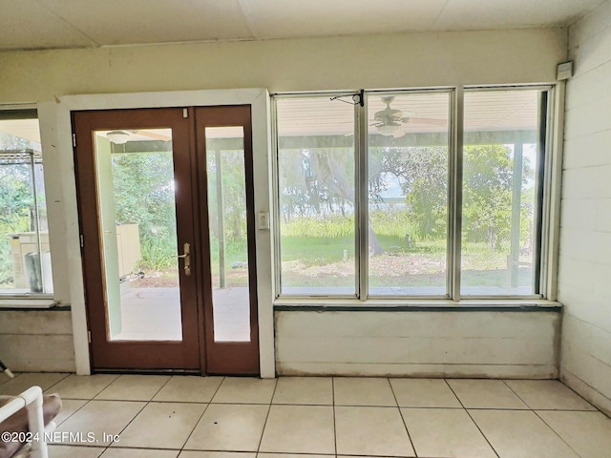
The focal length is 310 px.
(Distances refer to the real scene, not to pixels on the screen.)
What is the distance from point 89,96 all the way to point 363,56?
7.13 ft

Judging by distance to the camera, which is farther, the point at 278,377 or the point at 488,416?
the point at 278,377

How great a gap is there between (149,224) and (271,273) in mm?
1121

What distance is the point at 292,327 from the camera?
2.57 m

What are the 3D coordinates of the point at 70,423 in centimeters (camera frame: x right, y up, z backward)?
(-155, -128, -205)

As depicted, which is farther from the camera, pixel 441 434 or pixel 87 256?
pixel 87 256

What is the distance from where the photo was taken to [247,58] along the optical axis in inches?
96.5

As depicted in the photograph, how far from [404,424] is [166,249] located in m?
2.20

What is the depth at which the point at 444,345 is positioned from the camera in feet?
8.27

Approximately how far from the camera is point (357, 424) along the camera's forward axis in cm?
201

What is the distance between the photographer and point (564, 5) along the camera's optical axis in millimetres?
2080

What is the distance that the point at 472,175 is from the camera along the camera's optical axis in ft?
8.29

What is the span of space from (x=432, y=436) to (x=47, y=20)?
12.2 feet

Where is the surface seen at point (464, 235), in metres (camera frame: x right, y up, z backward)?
(1.31, -0.05, -2.57)

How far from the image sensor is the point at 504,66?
2.38m

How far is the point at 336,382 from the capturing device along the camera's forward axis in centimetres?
250

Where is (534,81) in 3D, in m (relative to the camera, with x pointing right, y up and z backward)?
(1.74, 1.13, -2.38)

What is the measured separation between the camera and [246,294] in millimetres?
2592

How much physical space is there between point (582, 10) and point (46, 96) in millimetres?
4051

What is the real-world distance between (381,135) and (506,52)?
1090mm

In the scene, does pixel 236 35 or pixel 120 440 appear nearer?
pixel 120 440
